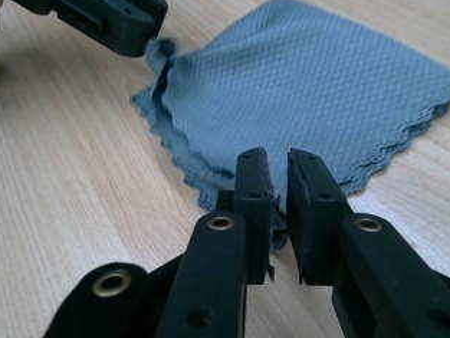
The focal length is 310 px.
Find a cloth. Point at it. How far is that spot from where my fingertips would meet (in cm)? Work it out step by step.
Where the fingertips would meet: at (275, 183), depth ≈ 11.2 cm
Cloth: at (301, 82), depth ≈ 15.7 cm
Ahead = object depth − fingertip depth = 15.7 − 11.2 = 4.5 cm
Right of the fingertips ≈ 1.6 cm
Down from the fingertips ≈ -4.8 cm
Straight-line distance = √(ahead² + right² + down²) = √(4.5² + 1.6² + (-4.8)²) = 6.8 cm
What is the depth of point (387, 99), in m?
0.144
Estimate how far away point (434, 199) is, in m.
0.120
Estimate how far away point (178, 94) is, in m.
0.164
